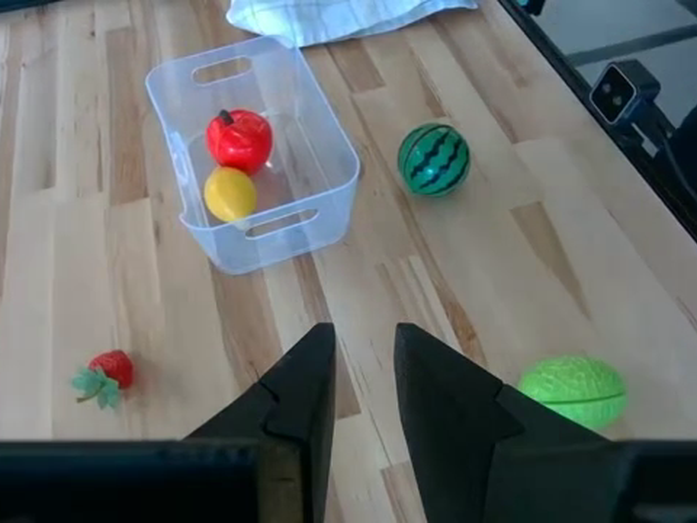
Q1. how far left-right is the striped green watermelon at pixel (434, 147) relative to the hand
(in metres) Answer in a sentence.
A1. The lateral shift required before the jaws line up with the striped green watermelon at pixel (434, 147) is 0.076 metres right.

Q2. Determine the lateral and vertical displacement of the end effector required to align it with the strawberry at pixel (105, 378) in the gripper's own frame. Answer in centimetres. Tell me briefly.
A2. Shift 17.0 centimetres left and 13.2 centimetres down.

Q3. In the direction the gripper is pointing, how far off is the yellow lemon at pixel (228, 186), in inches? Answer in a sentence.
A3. Looking down the gripper's axis, the fingertips are behind the yellow lemon at pixel (228, 186) by 11.5 inches.

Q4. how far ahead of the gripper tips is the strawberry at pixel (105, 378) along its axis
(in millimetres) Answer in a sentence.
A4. Only counting the approach direction, the strawberry at pixel (105, 378) is forward of the fingertip plane by 187 millimetres.

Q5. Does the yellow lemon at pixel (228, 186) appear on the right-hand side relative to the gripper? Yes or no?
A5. No.

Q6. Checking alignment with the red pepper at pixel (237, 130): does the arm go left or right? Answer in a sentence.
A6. For alignment with the red pepper at pixel (237, 130), the direction of travel is left.

